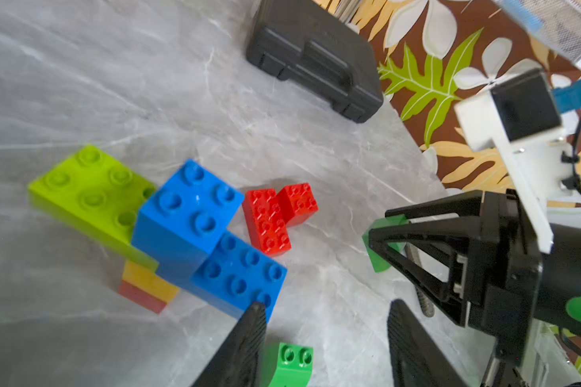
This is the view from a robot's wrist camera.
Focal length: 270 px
Tearing strips off a print of this image starting at its bottom, which of the blue brick seen at x=186, y=215 or the yellow brick seen at x=160, y=292 is torn away first?
The yellow brick
Using top-left origin pixel coordinates, which of the blue brick seen at x=186, y=215 or the yellow brick seen at x=160, y=292 has the maximum vertical coordinate?
The yellow brick
If objects are stored in an array ordered by image column, with index 0 at the left, which gets index 0: the blue brick seen at x=186, y=215 or the lime-green brick seen at x=91, y=193?
The lime-green brick
On a slide of this picture viewed from its reverse side, which way from the lime-green brick seen at x=91, y=193 is the blue brick seen at x=186, y=215, left or right?
Left
To bring the camera into contact with one of the yellow brick seen at x=160, y=292 or the blue brick seen at x=186, y=215, which needs more travel?
The yellow brick
